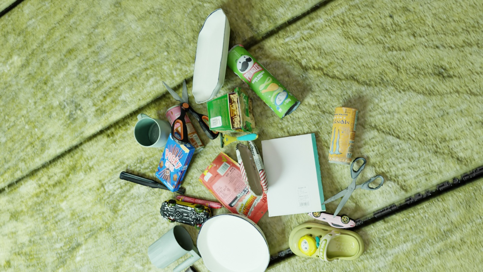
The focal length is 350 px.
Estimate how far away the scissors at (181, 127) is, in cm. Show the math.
Opposite edges: (164, 82), (174, 139)
True span parallel to the image plane ≈ 16.6 cm
Span in the image = √((174 - 164)² + (139 - 82)²) = 58 px
Depth = focal length × true span / span in the image = 350 × 16.6 / 58 = 100.2 cm
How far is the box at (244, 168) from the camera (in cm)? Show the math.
Opposite edges: (240, 143), (256, 196)
True span parallel to the image plane ≈ 14.7 cm
Span in the image = √((256 - 240)² + (196 - 143)²) = 55 px
Depth = focal length × true span / span in the image = 350 × 14.7 / 55 = 93.5 cm
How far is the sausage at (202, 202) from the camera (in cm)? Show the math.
Opposite edges: (176, 197), (222, 206)
True span parallel to the image plane ≈ 13.8 cm
Span in the image = √((222 - 176)² + (206 - 197)²) = 47 px
Depth = focal length × true span / span in the image = 350 × 13.8 / 47 = 102.8 cm
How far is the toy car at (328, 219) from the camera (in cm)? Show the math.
Opposite edges: (308, 215), (355, 222)
True span parallel to the image plane ≈ 12.3 cm
Span in the image = √((355 - 308)² + (222 - 215)²) = 48 px
Depth = focal length × true span / span in the image = 350 × 12.3 / 48 = 89.7 cm
